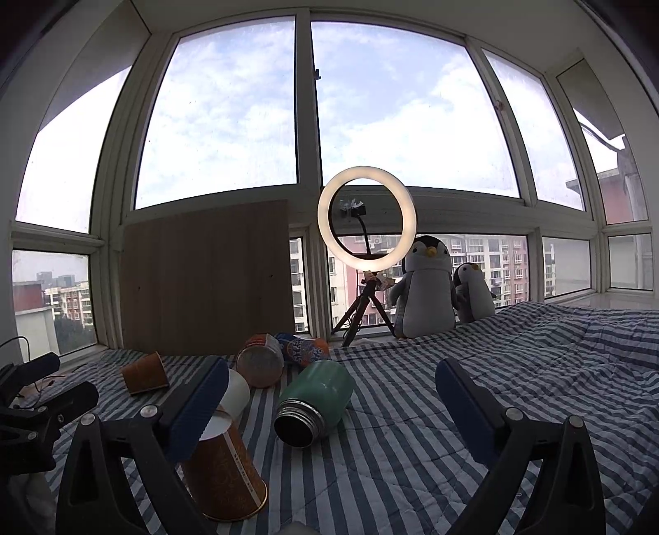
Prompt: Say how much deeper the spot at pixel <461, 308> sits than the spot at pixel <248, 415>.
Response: Approximately 14.1 inches.

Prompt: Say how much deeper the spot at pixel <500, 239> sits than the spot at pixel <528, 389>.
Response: Approximately 21.0 inches.

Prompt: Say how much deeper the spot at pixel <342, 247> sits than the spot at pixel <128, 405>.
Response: Approximately 13.8 inches.

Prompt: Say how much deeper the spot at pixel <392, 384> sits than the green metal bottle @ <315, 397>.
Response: Approximately 5.1 inches.

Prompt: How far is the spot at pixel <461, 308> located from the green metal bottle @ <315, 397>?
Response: Approximately 22.6 inches.

